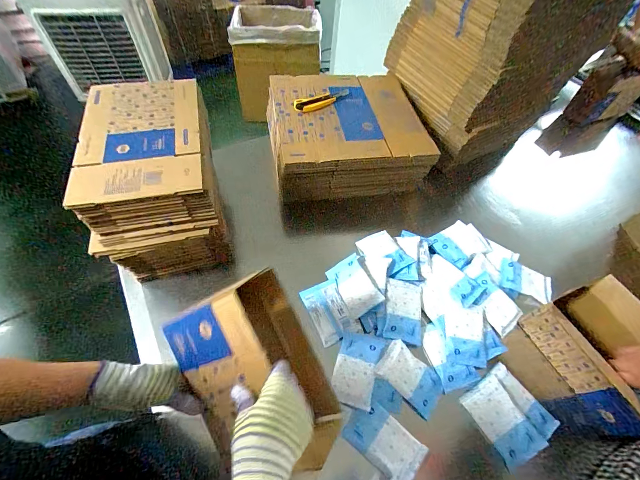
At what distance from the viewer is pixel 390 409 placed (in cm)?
57.3

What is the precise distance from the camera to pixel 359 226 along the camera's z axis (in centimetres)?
100.9

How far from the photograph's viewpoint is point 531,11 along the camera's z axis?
658mm

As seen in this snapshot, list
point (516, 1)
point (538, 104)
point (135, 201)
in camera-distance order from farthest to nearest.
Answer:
point (538, 104) → point (516, 1) → point (135, 201)

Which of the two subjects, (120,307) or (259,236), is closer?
(259,236)

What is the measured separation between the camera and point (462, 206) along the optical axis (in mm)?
1106

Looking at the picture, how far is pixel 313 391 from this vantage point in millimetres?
472

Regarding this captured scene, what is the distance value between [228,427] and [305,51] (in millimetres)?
2322

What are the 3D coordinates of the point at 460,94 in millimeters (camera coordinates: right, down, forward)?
(400, -417, 868)

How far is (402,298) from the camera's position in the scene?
69.4cm

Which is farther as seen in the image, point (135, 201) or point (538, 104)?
point (538, 104)

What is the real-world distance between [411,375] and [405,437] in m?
0.109

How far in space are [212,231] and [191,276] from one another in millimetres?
185

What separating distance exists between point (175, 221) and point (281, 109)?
50.1 cm

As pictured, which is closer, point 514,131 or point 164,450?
point 164,450

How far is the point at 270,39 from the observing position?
2152mm

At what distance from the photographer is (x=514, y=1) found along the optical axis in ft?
2.210

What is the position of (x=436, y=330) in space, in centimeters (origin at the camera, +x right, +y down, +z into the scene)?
(26.0, 20.1, 67.6)

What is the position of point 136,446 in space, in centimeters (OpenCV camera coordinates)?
(-23.6, 26.6, 39.1)

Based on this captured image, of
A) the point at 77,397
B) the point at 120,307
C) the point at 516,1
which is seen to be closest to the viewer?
the point at 77,397

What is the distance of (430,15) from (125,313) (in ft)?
7.671

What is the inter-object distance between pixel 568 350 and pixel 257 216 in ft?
2.777

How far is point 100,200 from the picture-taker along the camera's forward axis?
525 mm
